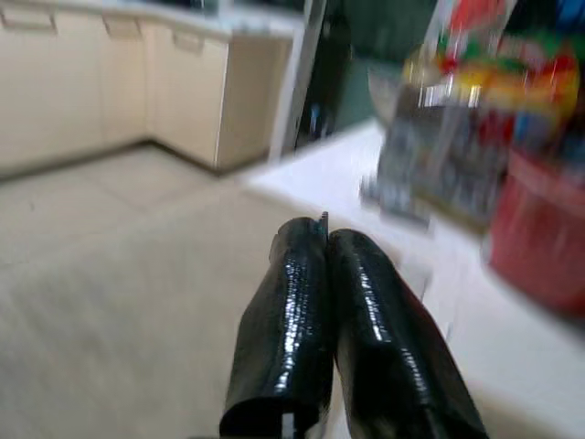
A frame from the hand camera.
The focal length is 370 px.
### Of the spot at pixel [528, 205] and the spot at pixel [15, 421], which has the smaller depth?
The spot at pixel [15, 421]

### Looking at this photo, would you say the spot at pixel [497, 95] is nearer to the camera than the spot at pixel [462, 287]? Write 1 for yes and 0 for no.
0

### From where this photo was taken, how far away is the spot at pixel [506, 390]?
20.5 cm

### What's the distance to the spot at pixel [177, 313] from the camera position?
20.3 cm

